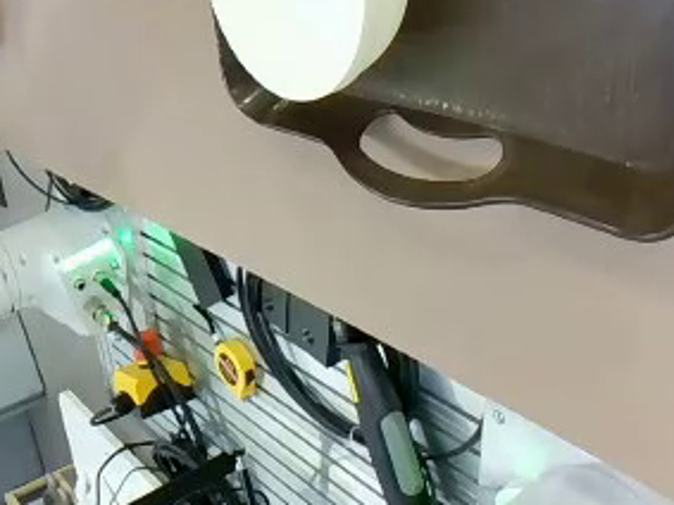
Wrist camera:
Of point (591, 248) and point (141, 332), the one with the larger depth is point (141, 332).
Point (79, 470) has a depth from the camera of 56.2 inches.
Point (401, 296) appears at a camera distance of 18.3 inches.
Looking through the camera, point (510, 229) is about 15.3 inches away.
